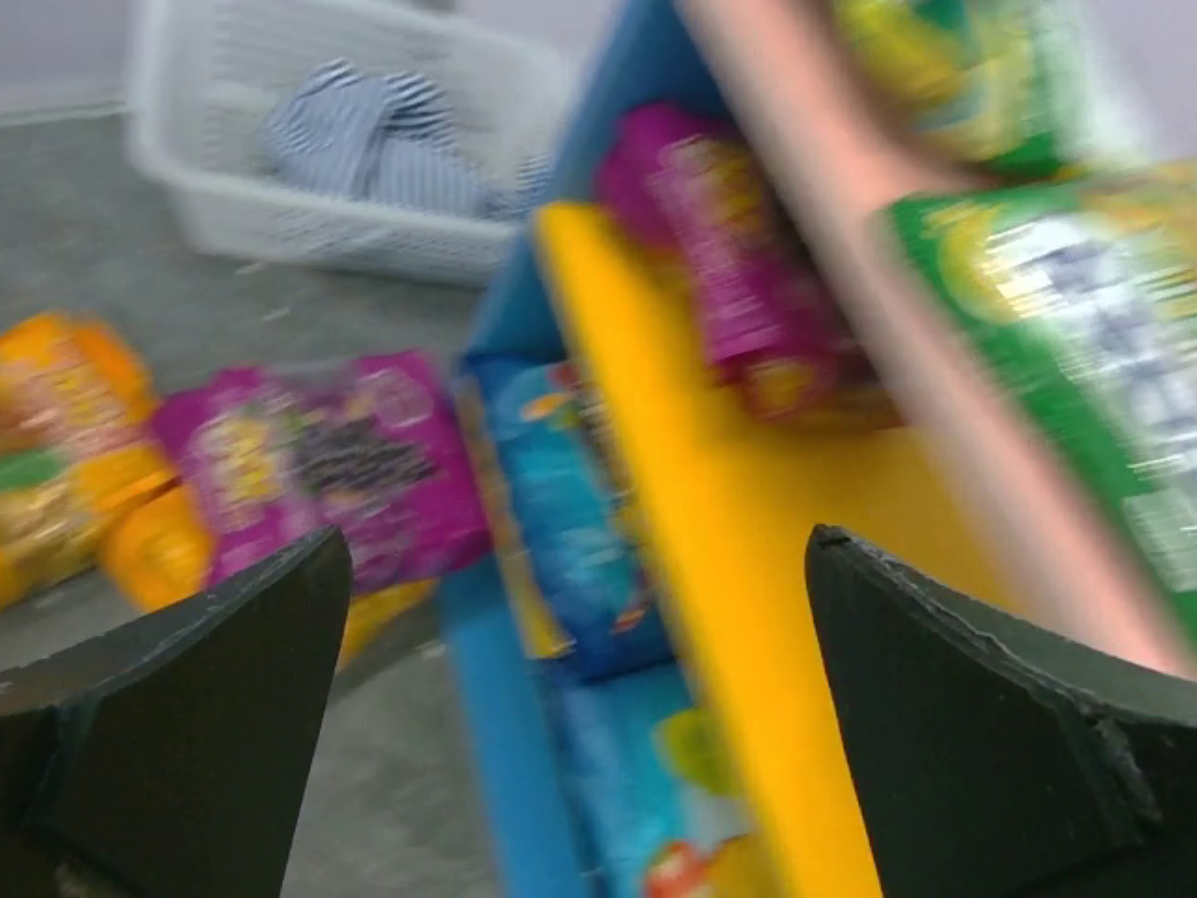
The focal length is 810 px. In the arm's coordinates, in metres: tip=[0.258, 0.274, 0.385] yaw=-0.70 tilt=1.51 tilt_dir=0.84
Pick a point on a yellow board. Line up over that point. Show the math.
Yellow board: at (739, 481)
Going straight down, the gripper lands at: (317, 856)
Offset right in the picture ~ 0.114 m
Offset up in the picture ~ 0.107 m
Picture right, in the arm's axes = (cos(yaw), sin(yaw)) = (cos(-0.70), sin(-0.70)) = (0.765, -0.644)
Picture up, in the arm's axes = (-sin(yaw), cos(yaw)) = (0.644, 0.765)
Move = offset right * picture right + offset up * picture up = 0.114 * (0.765, -0.644) + 0.107 * (0.644, 0.765) = (0.156, 0.008) m
Goal = tip + move = (0.258, 0.274) + (0.156, 0.008) = (0.414, 0.282) m
Length of the move = sqrt(0.156**2 + 0.008**2) = 0.156 m
Lined up before moving (within 0.02 m)? 0.156 >= 0.02, so no
